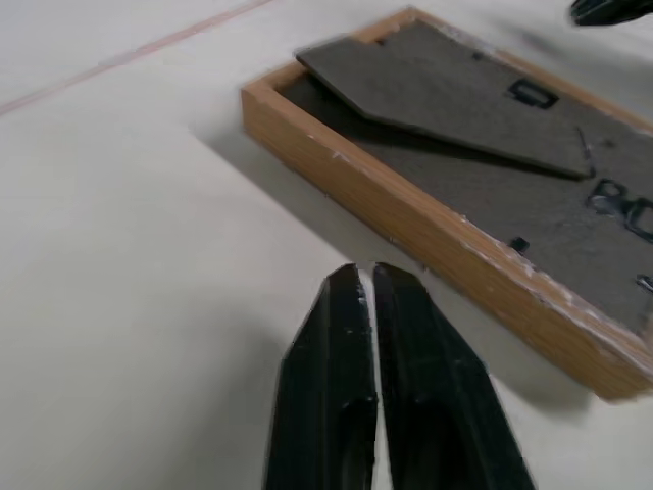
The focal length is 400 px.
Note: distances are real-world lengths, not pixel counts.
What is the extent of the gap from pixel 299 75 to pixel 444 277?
10.3 cm

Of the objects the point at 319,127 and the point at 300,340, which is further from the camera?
the point at 319,127

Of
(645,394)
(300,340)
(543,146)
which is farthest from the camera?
(543,146)

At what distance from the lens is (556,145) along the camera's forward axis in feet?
0.539

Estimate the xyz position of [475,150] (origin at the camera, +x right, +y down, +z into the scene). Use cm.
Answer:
(5.9, -3.8, 15.8)

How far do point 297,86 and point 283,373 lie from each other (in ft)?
0.445

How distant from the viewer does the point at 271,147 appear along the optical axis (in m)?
0.169

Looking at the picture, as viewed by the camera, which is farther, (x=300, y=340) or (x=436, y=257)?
(x=436, y=257)

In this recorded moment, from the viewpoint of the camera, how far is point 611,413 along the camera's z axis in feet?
0.424

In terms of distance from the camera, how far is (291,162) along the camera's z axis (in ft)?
0.546

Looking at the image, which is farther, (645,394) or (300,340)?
(645,394)

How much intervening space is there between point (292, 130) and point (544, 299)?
0.345 ft

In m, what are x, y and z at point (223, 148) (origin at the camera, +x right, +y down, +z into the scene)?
(-0.046, -0.044, 0.181)

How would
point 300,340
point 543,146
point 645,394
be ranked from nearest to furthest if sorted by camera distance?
point 300,340, point 645,394, point 543,146

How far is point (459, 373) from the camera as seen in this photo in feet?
0.203

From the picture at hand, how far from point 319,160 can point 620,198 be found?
0.386 ft

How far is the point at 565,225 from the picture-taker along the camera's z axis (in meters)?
0.142

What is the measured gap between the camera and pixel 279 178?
0.174m

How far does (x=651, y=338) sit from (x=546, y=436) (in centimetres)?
4.2

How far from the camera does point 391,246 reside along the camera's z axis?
0.526 ft

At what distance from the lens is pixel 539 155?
0.157 metres

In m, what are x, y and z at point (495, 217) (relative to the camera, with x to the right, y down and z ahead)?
(0.059, -0.010, 0.140)

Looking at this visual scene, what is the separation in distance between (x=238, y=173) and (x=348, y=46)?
0.072 meters
